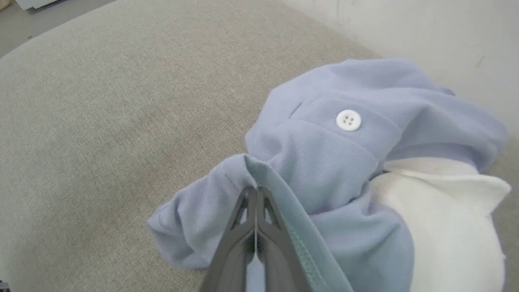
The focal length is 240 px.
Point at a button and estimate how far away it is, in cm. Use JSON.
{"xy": [348, 120], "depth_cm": 12.5}
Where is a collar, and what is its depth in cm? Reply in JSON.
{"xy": [444, 231], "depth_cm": 13.0}
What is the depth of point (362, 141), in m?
0.120
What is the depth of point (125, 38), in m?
0.326
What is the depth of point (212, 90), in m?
0.257
